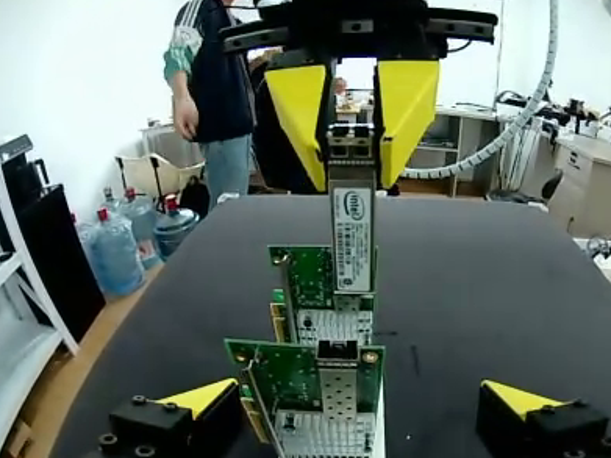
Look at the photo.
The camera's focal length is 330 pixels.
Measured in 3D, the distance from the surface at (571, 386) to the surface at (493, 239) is 0.294 m.
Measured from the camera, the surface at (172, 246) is 1.560 m away.
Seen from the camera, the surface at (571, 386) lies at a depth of 0.211 m.
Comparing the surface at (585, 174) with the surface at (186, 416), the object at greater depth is the surface at (585, 174).
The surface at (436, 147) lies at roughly 2.430 m from the camera.
